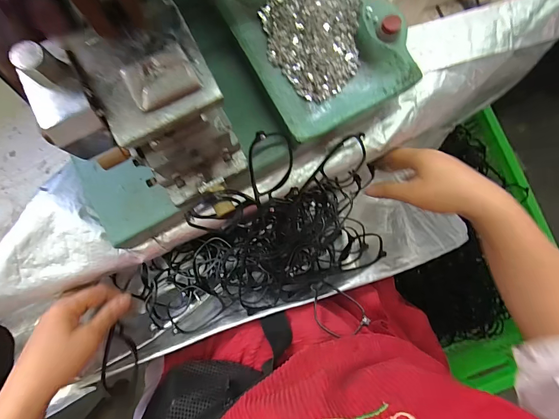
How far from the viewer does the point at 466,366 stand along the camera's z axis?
2.753 feet

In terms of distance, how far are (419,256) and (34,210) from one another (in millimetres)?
478

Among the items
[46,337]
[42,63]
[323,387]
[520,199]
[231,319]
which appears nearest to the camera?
[42,63]

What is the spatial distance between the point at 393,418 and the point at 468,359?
79.5cm

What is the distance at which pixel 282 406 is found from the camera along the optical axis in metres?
0.24

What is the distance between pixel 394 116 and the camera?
1.262 feet

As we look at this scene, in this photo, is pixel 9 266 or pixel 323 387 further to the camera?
pixel 9 266

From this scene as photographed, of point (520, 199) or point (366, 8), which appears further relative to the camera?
point (520, 199)

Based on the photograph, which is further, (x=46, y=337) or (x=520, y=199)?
(x=520, y=199)

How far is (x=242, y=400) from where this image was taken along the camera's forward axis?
0.881 ft

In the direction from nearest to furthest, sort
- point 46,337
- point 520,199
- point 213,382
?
1. point 46,337
2. point 213,382
3. point 520,199

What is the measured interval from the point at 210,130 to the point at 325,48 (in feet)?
0.53

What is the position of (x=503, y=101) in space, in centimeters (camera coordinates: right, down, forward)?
(86.9, -42.5, 126.3)

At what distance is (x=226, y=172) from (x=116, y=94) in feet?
0.41

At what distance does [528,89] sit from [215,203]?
139.5 cm

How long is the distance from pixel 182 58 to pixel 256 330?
301mm

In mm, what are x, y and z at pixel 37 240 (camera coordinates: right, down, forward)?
(-257, 32, 327)

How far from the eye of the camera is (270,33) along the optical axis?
32.6 centimetres

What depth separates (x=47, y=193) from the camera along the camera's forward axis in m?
0.33

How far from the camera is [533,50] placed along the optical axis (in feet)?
1.30

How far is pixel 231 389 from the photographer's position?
322 millimetres

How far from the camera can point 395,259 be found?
0.45 metres

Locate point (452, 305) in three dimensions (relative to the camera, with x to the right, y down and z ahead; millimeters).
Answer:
(461, 253, 893)
